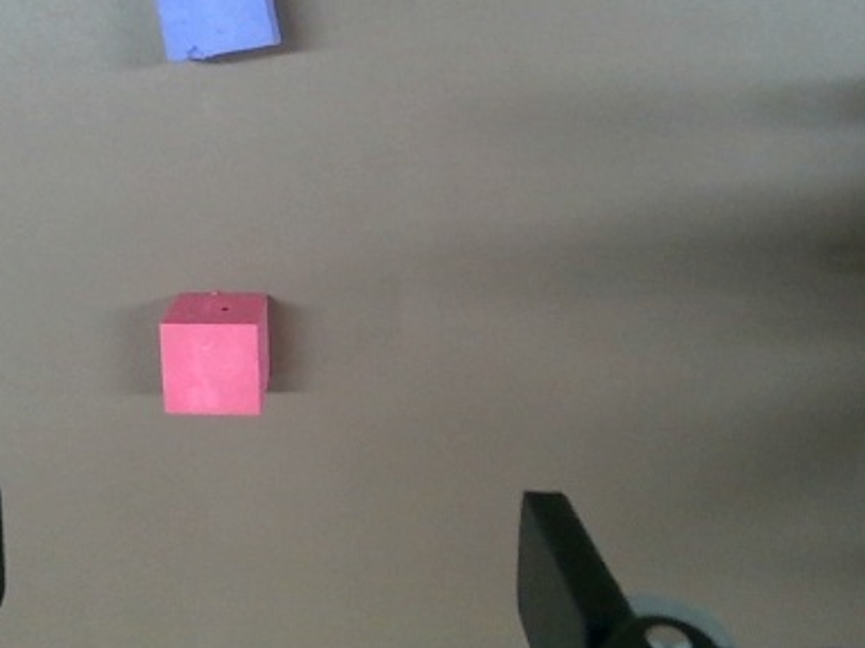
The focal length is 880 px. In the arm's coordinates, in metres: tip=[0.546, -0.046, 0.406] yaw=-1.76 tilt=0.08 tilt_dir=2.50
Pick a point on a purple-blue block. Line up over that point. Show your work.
Purple-blue block: pixel (213, 1)
Where the gripper would land: (324, 202)
Gap right in the image ≈ -0.058 m
Gap up in the image ≈ 0.125 m
Image right, in the arm's axes = (cos(yaw), sin(yaw)) = (cos(-1.76), sin(-1.76)) = (-0.188, -0.982)
Image up, in the arm's axes = (-sin(yaw), cos(yaw)) = (0.982, -0.188)
Move = gap right × image right + gap up × image up = -0.058 × (-0.188, -0.982) + 0.125 × (0.982, -0.188) = (0.134, 0.033) m
New position = tip + move = (0.546, -0.046) + (0.134, 0.033) = (0.680, -0.013) m
Distance to move = √(0.134² + 0.033²) = 0.138 m
Lined up to begin with (within 0.02 m)? 0.138 ≥ 0.02, so no
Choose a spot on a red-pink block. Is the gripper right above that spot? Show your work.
Red-pink block: pixel (213, 352)
Where the gripper would land: (324, 202)
Gap right in the image ≈ -0.068 m
Gap up in the image ≈ -0.082 m
Image right, in the arm's axes = (cos(yaw), sin(yaw)) = (cos(-1.76), sin(-1.76)) = (-0.188, -0.982)
Image up, in the arm's axes = (-sin(yaw), cos(yaw)) = (0.982, -0.188)
Move = gap right × image right + gap up × image up = -0.068 × (-0.188, -0.982) + (-0.082) × (0.982, -0.188) = (-0.068, 0.082) m
New position = tip + move = (0.546, -0.046) + (-0.068, 0.082) = (0.478, 0.036) m
Distance to move = √((-0.068)² + 0.082²) = 0.107 m
Lined up (within 0.02 m)? 0.107 ≥ 0.02, so no
